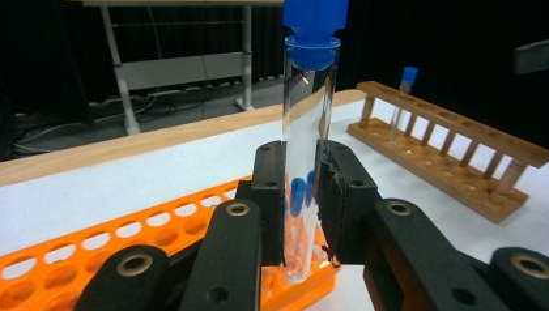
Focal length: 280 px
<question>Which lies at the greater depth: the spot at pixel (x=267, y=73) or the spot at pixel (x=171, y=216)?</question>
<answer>The spot at pixel (x=267, y=73).</answer>
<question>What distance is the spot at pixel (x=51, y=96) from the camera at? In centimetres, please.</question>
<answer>About 146.8 cm.</answer>
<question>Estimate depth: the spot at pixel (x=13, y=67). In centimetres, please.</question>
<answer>About 145.1 cm.</answer>
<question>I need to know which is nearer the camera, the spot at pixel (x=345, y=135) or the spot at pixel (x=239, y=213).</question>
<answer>The spot at pixel (x=239, y=213).</answer>
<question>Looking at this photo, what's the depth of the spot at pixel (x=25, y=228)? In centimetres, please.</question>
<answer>About 27.4 cm.</answer>
